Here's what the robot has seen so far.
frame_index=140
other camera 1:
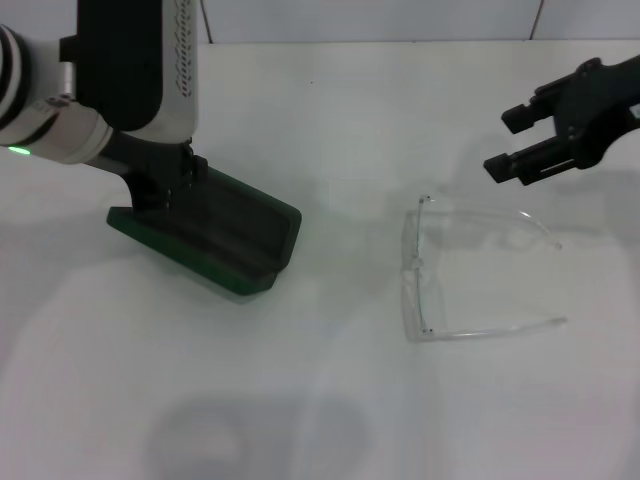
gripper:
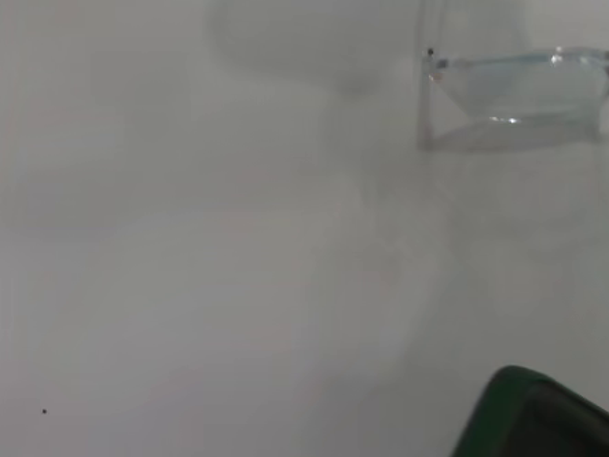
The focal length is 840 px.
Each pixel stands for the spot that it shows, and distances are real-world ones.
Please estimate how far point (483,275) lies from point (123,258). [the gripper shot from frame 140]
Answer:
17.3 cm
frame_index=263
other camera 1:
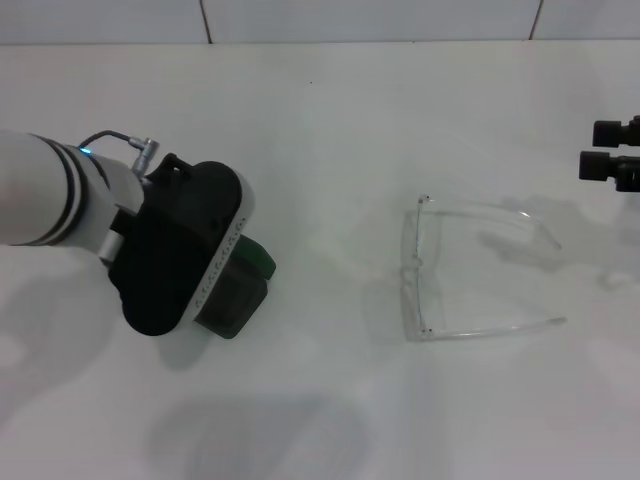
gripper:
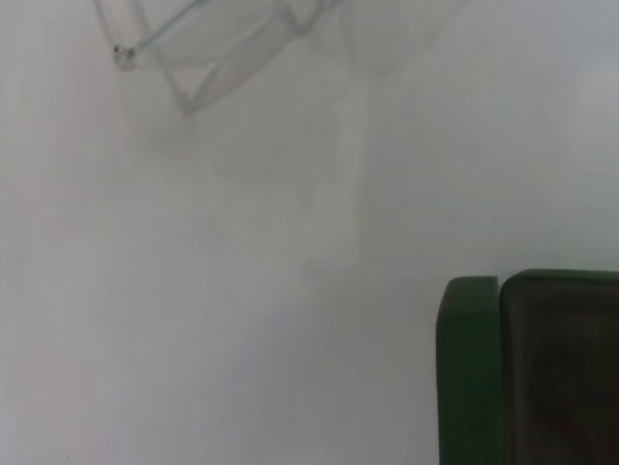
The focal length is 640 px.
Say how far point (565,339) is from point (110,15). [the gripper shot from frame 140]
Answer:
29.7 cm
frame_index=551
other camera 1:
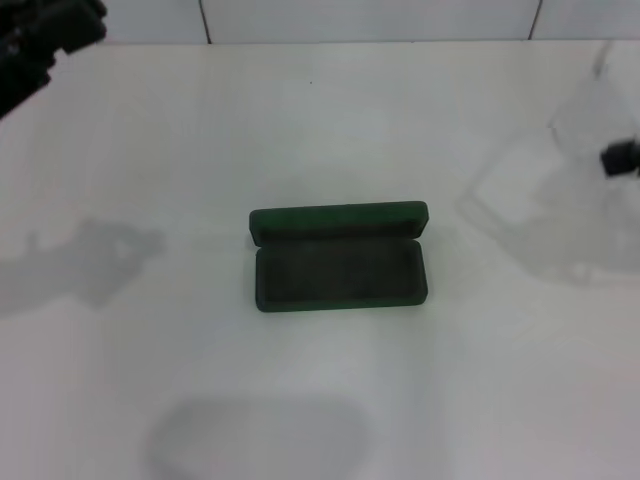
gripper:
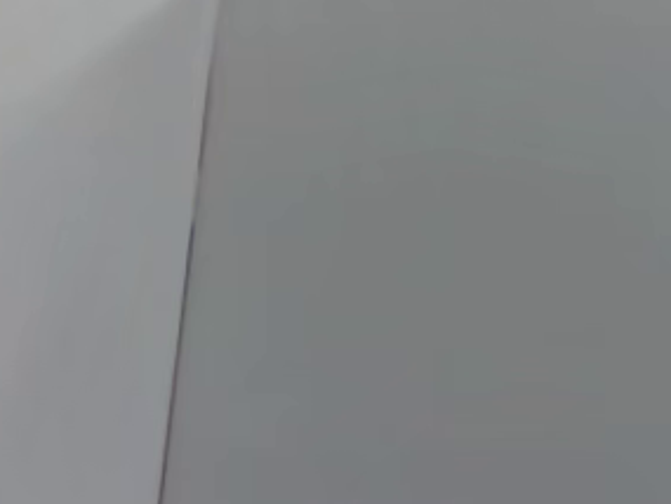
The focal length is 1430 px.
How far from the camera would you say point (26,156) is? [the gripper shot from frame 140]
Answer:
44.8 cm
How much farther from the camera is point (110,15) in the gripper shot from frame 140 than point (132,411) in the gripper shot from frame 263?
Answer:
11.6 cm
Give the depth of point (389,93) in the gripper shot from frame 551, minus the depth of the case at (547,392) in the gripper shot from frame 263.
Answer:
85.1 cm
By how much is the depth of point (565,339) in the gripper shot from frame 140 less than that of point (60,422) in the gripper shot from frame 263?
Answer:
6.6 cm
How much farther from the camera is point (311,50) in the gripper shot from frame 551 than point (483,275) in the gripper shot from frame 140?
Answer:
76.6 cm
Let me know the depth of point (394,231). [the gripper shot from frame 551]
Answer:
102.8 cm
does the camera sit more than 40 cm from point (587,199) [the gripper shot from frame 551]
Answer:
yes
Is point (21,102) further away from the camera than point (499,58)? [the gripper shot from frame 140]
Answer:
yes
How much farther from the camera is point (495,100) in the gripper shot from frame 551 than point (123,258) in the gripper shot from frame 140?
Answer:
65.3 cm
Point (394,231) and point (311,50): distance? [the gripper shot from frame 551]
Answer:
16.4 cm
